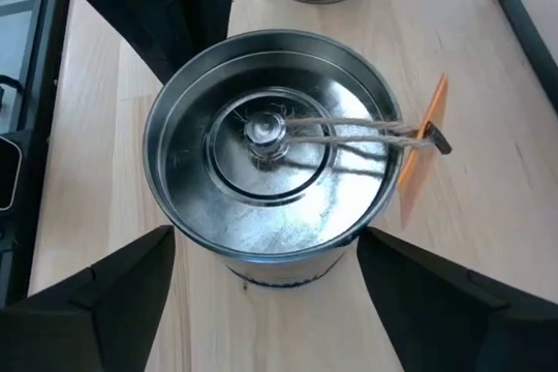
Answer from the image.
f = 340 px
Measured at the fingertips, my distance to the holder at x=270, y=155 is 28mm.
